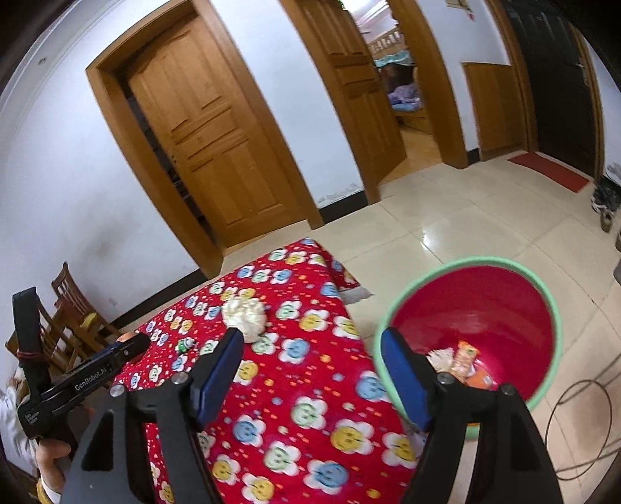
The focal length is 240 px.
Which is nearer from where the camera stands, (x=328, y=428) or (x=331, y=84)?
(x=328, y=428)

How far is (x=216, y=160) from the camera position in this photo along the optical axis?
1.528m

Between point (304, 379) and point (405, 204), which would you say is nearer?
point (304, 379)

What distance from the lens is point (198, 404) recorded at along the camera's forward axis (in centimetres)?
6.6

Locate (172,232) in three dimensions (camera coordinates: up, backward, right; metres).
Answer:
(0.269, -1.473, -0.984)

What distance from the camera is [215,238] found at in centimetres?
196.9

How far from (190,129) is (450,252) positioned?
185.0 centimetres

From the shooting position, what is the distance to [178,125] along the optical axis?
1.324 metres

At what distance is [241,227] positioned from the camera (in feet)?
6.157

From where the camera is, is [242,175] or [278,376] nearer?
[278,376]

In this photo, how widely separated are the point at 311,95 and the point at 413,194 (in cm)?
96.1

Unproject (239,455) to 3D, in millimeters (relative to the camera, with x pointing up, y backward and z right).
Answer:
(-202, -192, -78)

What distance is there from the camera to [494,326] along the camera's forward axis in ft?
1.002

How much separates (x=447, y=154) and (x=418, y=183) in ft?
1.611

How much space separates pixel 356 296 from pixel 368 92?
1.857 metres

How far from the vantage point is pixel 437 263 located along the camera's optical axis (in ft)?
3.281

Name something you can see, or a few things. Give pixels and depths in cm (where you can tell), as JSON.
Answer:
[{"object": "paper ball", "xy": [245, 316], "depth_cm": 31.2}, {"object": "cable", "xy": [582, 427]}]

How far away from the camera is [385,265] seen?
44.72 inches
